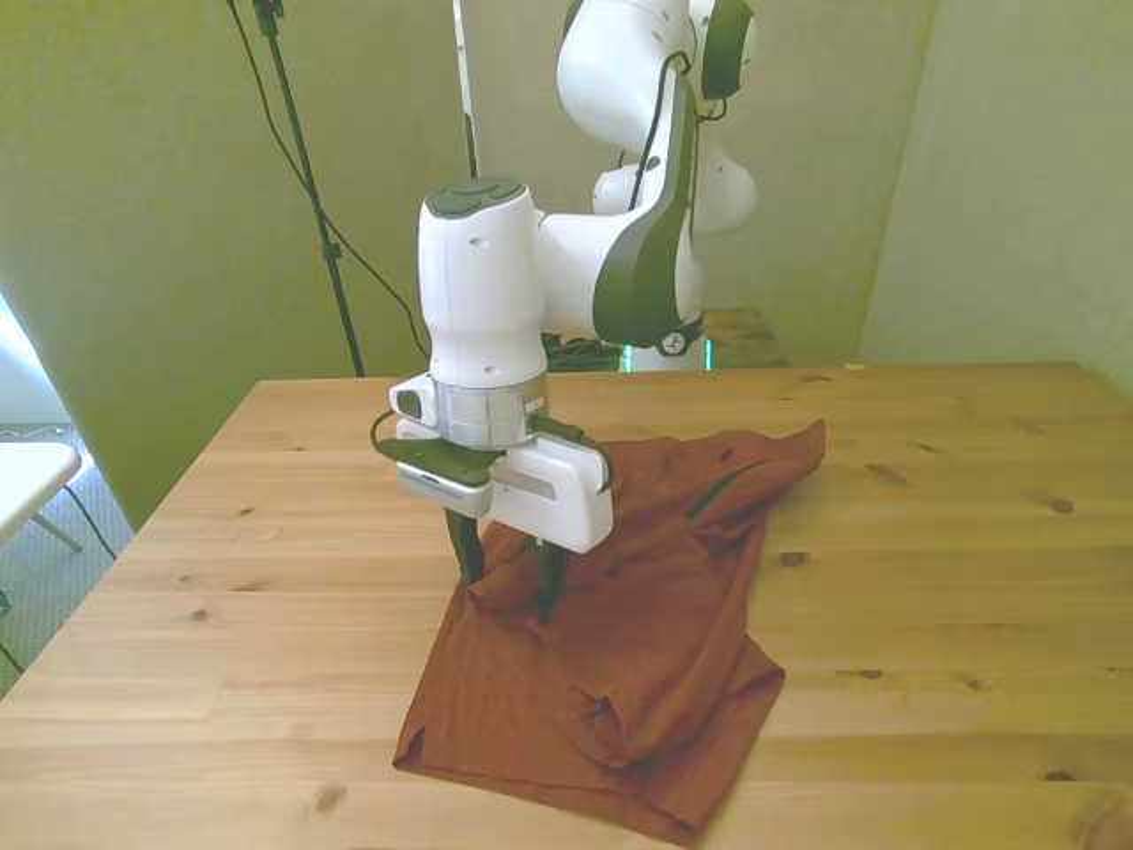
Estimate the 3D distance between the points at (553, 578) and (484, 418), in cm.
15.6
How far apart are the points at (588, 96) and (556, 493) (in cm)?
35.5
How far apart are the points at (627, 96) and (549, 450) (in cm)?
31.1
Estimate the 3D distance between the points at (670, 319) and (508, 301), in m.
0.124
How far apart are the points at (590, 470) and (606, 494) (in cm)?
3.1
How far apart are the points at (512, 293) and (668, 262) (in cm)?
11.6
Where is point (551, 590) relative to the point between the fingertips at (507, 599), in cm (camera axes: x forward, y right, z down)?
-4.3, 4.0, -1.8
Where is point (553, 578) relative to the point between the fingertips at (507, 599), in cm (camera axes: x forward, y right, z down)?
-5.0, 4.2, -3.0
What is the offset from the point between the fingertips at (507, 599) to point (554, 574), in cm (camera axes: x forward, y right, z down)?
-5.0, 4.3, -3.3
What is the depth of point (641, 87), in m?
0.577
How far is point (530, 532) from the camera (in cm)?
54.7
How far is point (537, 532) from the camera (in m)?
0.531
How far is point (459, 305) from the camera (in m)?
0.460
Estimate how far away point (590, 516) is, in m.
0.501
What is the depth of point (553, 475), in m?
0.497
